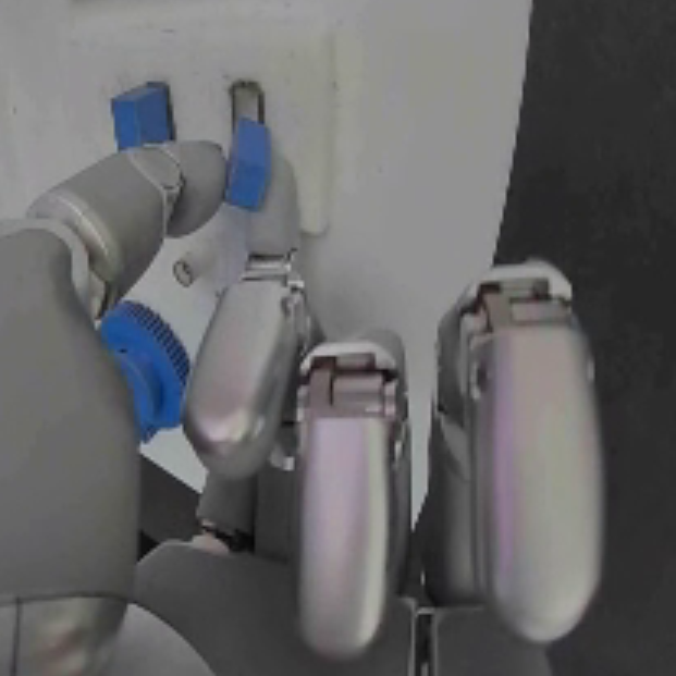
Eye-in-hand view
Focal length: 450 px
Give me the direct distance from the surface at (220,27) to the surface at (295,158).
4.0 cm

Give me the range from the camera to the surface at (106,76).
13.6 cm

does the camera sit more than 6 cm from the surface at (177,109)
yes

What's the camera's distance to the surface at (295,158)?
13.1 cm

